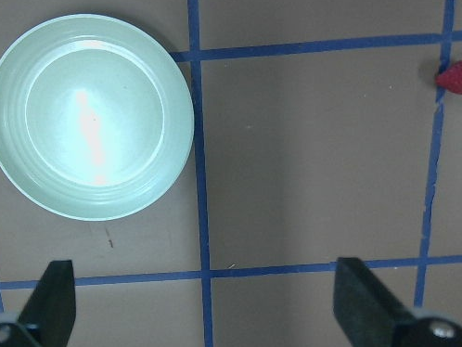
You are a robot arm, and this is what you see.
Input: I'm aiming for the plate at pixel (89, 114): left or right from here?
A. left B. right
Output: A. left
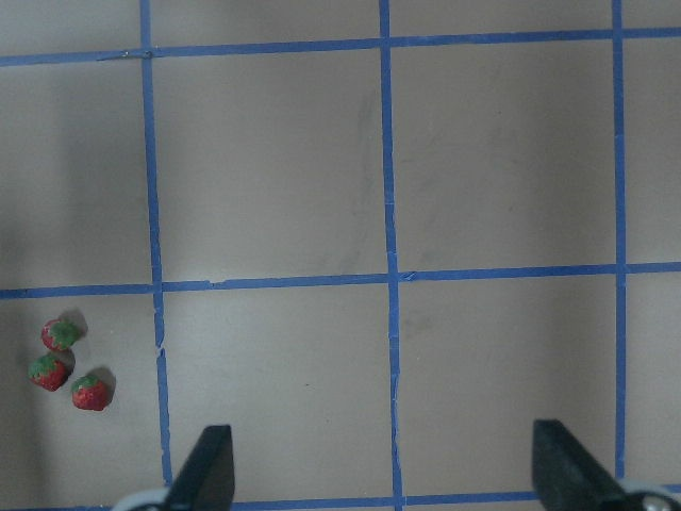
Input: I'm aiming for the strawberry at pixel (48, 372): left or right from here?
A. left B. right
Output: A. left
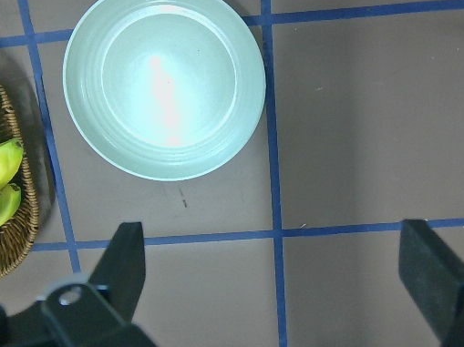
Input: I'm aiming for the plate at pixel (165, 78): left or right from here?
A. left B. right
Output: A. left
